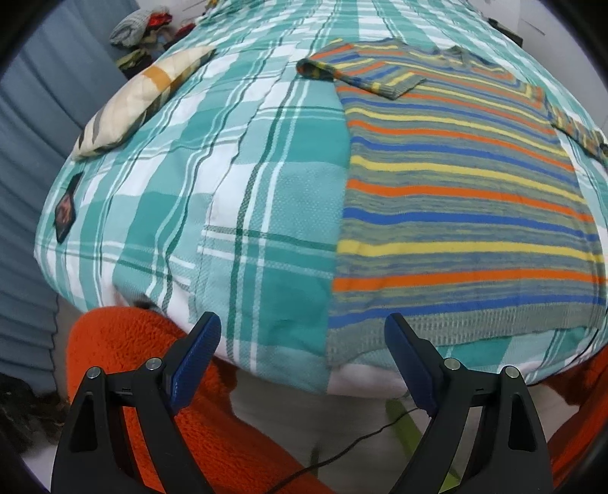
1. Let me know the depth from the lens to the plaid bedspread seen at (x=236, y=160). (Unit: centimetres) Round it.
Its depth is about 22 cm.
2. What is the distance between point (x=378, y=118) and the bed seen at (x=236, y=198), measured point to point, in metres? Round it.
Approximately 0.17 m.
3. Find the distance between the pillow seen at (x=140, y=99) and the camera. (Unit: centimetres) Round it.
Close to 32 cm.
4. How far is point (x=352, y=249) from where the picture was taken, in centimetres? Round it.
Maybe 17 cm.
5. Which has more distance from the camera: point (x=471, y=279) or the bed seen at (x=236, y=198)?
the bed seen at (x=236, y=198)
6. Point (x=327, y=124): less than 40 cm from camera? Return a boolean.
true
